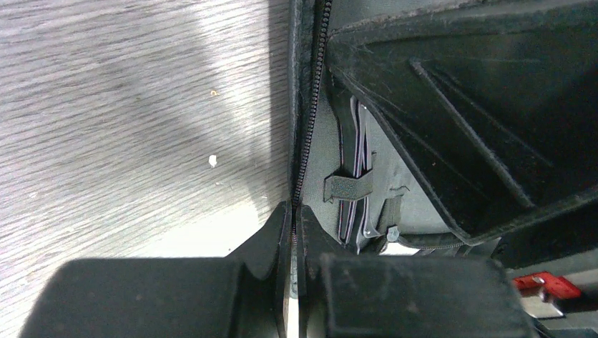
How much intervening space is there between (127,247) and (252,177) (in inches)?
2.41

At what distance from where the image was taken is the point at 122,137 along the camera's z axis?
108 mm

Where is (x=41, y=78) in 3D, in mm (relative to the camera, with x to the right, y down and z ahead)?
(-75, -26, 89)

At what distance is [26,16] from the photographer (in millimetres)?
81

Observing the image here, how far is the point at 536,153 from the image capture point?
0.078m

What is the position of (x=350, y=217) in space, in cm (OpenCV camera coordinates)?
(3.1, 2.9, 18.3)

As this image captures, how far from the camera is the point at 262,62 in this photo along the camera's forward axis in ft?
0.411

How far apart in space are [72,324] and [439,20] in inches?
3.61

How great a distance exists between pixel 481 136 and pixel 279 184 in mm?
99

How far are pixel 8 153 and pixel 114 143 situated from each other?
0.028m

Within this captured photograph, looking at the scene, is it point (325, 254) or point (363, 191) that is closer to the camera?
point (325, 254)

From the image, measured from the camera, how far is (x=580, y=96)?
66 mm

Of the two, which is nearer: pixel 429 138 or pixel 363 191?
pixel 429 138

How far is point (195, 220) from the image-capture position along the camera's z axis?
5.59 inches

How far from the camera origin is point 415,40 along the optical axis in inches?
3.34

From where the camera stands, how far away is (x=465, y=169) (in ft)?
0.311

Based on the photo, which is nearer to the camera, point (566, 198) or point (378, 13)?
point (566, 198)

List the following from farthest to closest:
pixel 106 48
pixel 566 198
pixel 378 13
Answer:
1. pixel 378 13
2. pixel 106 48
3. pixel 566 198

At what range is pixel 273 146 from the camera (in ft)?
0.487

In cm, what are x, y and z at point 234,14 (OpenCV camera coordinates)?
(-2.3, -5.6, 11.1)

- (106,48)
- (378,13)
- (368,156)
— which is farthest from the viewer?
(368,156)

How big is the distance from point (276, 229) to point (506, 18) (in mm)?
83
